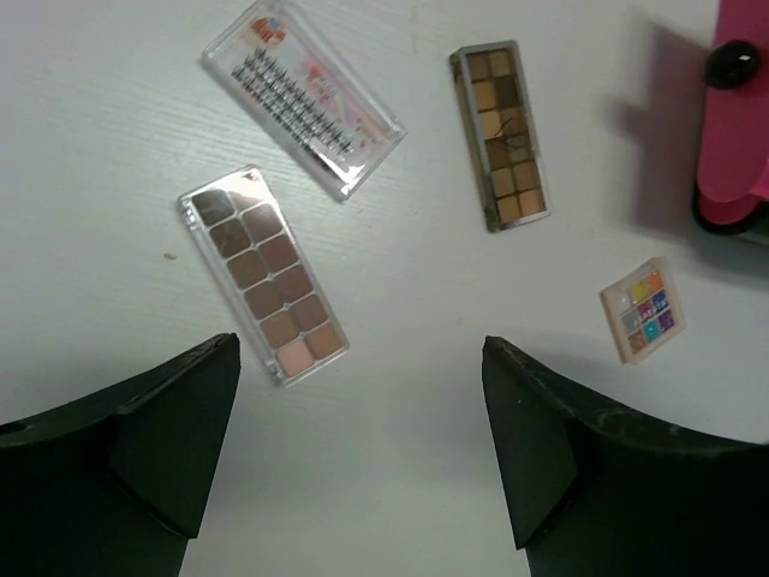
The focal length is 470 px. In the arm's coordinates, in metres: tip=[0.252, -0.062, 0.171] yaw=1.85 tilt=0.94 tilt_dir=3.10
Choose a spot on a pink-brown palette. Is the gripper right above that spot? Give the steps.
Pink-brown palette: at (264, 274)
Where the gripper would land: (268, 316)
Gap right in the image ≈ -0.003 m
Gap up in the image ≈ 0.026 m
Image right, in the arm's axes = (cos(yaw), sin(yaw)) = (cos(1.85), sin(1.85)) = (-0.276, 0.961)
Image up, in the arm's axes = (-sin(yaw), cos(yaw)) = (-0.961, -0.276)
Move = gap right * image right + gap up * image up = -0.003 * (-0.276, 0.961) + 0.026 * (-0.961, -0.276) = (-0.024, -0.010) m
Target = tip + move = (0.252, -0.062) + (-0.024, -0.010) = (0.228, -0.072) m
Length of the move = sqrt((-0.024)^2 + (-0.010)^2) = 0.026 m
Lined up (within 0.02 m)? 0.026 >= 0.02, so no
